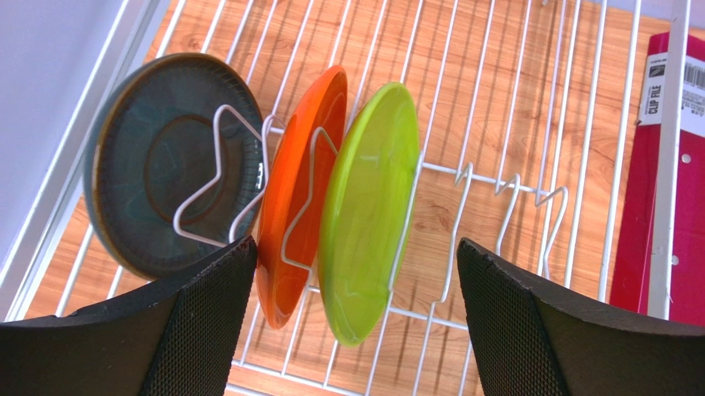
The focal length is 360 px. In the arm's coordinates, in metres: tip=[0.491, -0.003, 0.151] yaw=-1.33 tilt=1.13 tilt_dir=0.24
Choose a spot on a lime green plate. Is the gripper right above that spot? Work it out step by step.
Lime green plate: pixel (343, 279)
Spot straight below the gripper: (355, 253)
Error right in the image ≈ -0.005 m
Error up in the image ≈ -0.013 m
Image right, in the arm's axes = (cos(yaw), sin(yaw)) = (cos(-1.33), sin(-1.33)) = (0.238, -0.971)
Image up, in the arm's axes = (-sin(yaw), cos(yaw)) = (0.971, 0.238)
Move = error right · image right + error up · image up = -0.005 · (0.238, -0.971) + (-0.013) · (0.971, 0.238) = (-0.014, 0.002) m
Target = tip + move = (0.491, -0.003) + (-0.014, 0.002) = (0.477, -0.001) m
Distance to move = √((-0.014)² + 0.002²) = 0.014 m
Lined up (within 0.02 m)? 0.014 < 0.02, so yes
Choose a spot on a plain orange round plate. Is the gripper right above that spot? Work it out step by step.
Plain orange round plate: pixel (280, 198)
Spot straight below the gripper: (355, 253)
Error right in the image ≈ -0.031 m
Error up in the image ≈ 0.019 m
Image right, in the arm's axes = (cos(yaw), sin(yaw)) = (cos(-1.33), sin(-1.33)) = (0.238, -0.971)
Image up, in the arm's axes = (-sin(yaw), cos(yaw)) = (0.971, 0.238)
Move = error right · image right + error up · image up = -0.031 · (0.238, -0.971) + 0.019 · (0.971, 0.238) = (0.011, 0.035) m
Target = tip + move = (0.491, -0.003) + (0.011, 0.035) = (0.502, 0.032) m
Distance to move = √(0.011² + 0.035²) = 0.037 m
Lined up (within 0.02 m)? 0.037 ≥ 0.02, so no
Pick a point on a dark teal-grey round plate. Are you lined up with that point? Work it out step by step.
Dark teal-grey round plate: pixel (150, 154)
Spot straight below the gripper: (355, 253)
Error right in the image ≈ -0.110 m
Error up in the image ≈ 0.051 m
Image right, in the arm's axes = (cos(yaw), sin(yaw)) = (cos(-1.33), sin(-1.33)) = (0.238, -0.971)
Image up, in the arm's axes = (-sin(yaw), cos(yaw)) = (0.971, 0.238)
Move = error right · image right + error up · image up = -0.110 · (0.238, -0.971) + 0.051 · (0.971, 0.238) = (0.023, 0.119) m
Target = tip + move = (0.491, -0.003) + (0.023, 0.119) = (0.514, 0.116) m
Distance to move = √(0.023² + 0.119²) = 0.121 m
Lined up (within 0.02 m)? 0.121 ≥ 0.02, so no
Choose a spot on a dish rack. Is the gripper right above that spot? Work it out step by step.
Dish rack: pixel (520, 73)
Spot straight below the gripper: (355, 253)
Error right in the image ≈ 0.146 m
Error up in the image ≈ 0.173 m
Image right, in the arm's axes = (cos(yaw), sin(yaw)) = (cos(-1.33), sin(-1.33)) = (0.238, -0.971)
Image up, in the arm's axes = (-sin(yaw), cos(yaw)) = (0.971, 0.238)
Move = error right · image right + error up · image up = 0.146 · (0.238, -0.971) + 0.173 · (0.971, 0.238) = (0.203, -0.101) m
Target = tip + move = (0.491, -0.003) + (0.203, -0.101) = (0.694, -0.104) m
Distance to move = √(0.203² + (-0.101)²) = 0.227 m
Lined up (within 0.02 m)? 0.227 ≥ 0.02, so no
